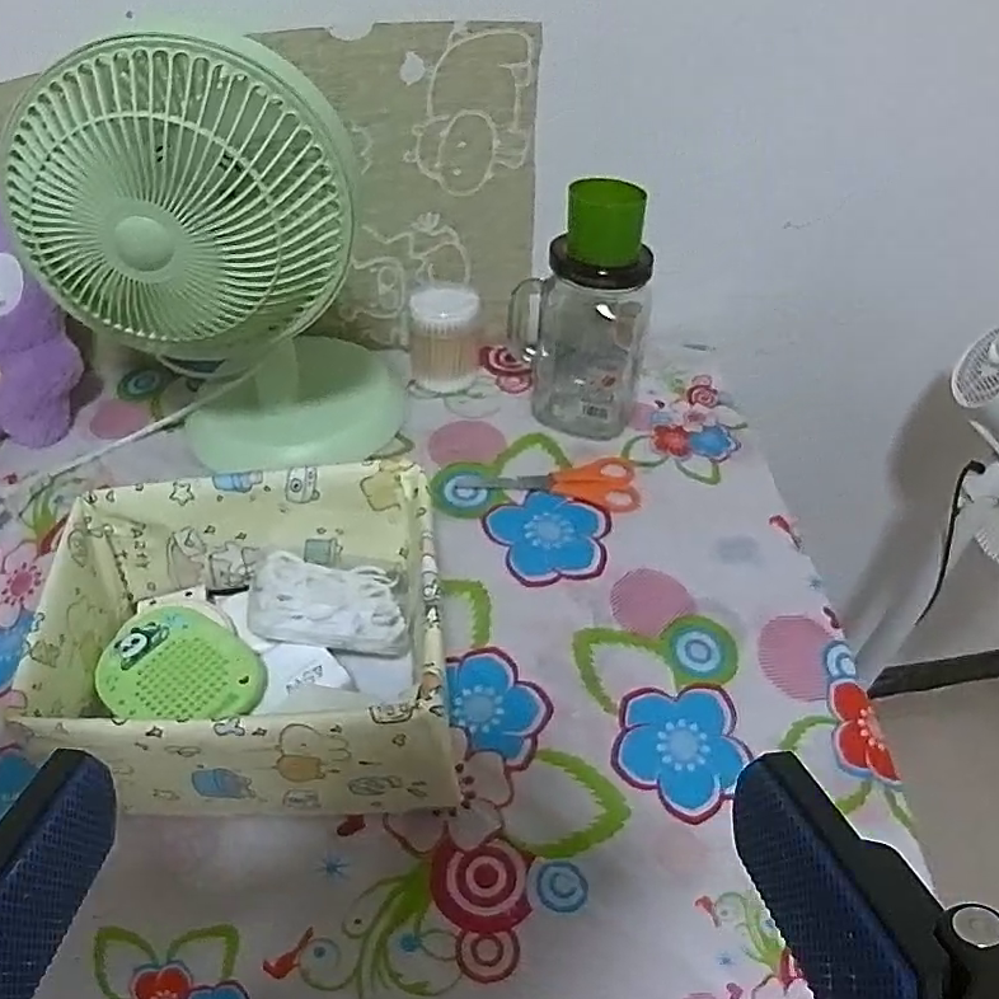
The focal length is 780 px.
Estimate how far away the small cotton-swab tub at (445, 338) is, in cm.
62.8
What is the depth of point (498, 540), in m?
0.506
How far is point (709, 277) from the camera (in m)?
0.639
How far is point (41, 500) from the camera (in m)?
0.553
